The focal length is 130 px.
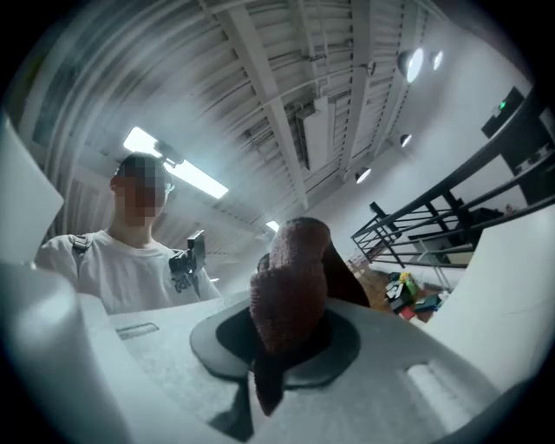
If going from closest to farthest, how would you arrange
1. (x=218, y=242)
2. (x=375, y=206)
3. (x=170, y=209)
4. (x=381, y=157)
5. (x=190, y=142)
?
(x=190, y=142)
(x=170, y=209)
(x=375, y=206)
(x=218, y=242)
(x=381, y=157)

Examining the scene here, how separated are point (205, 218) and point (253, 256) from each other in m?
3.229

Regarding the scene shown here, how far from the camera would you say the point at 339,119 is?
228.1cm

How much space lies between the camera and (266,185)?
114.47 inches

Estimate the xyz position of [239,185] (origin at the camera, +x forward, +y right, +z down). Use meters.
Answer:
(2.431, -0.764, -0.746)

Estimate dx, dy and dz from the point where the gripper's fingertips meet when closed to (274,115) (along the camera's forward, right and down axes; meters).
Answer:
(1.248, -0.052, -1.387)

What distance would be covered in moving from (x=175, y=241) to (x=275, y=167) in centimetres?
276.5

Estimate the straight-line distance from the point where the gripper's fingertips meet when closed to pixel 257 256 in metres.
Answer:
5.062

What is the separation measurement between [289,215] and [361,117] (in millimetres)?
3867

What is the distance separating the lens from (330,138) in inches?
88.14

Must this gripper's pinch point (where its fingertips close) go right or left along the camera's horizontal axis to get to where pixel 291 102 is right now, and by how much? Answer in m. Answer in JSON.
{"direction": "right", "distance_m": 0.194}

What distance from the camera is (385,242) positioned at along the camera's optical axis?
1.707 metres

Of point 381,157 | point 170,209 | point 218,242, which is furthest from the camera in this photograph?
point 381,157

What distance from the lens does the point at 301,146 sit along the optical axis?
7.992ft

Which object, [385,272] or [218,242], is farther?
[218,242]

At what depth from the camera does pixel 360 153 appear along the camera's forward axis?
4140mm

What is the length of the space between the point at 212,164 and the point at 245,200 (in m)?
1.273

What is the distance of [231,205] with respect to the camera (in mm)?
2753

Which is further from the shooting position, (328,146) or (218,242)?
(218,242)

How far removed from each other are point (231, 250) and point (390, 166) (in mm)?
7114

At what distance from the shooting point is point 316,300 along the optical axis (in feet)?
0.201

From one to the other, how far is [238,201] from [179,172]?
1.826 metres

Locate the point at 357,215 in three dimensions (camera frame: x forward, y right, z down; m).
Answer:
(4.288, 2.808, -0.290)

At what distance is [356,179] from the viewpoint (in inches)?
129.60

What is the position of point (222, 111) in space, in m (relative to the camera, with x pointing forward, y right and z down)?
(1.211, -0.678, -1.341)

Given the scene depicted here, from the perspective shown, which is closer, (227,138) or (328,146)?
(227,138)

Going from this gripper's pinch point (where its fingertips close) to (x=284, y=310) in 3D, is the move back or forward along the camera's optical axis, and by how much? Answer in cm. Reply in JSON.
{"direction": "back", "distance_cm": 4.8}
